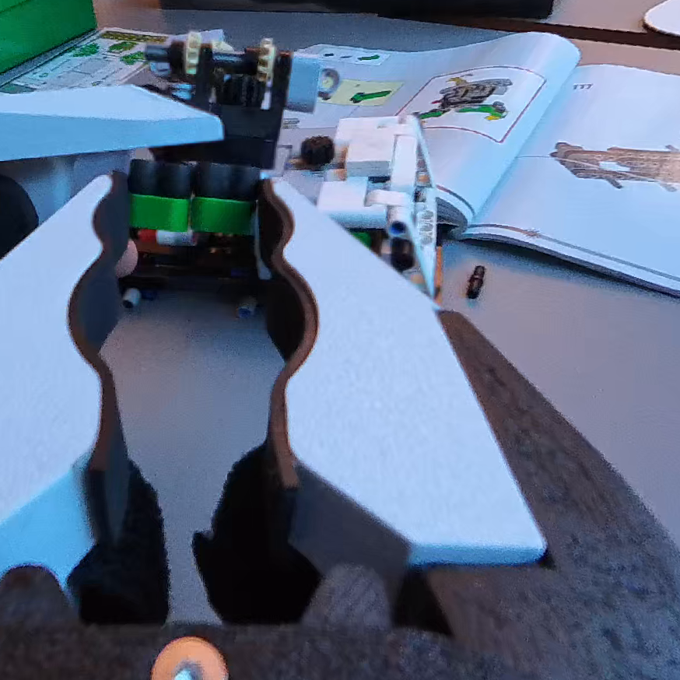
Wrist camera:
- How much farther from the camera is point <174, 367> than point <439, 502>?
- 18.1 centimeters.
- I want to know how far point <408, 553> is from the camera.
- 7.0 centimeters.
- Report the depth value at point <576, 210>.
- 30.4 centimeters.
- Give the depth of point <341, 189> relative to the camera.
- 22.6 centimeters.
- What's the depth of point <502, 321> in this frame?
- 26.9 centimeters.
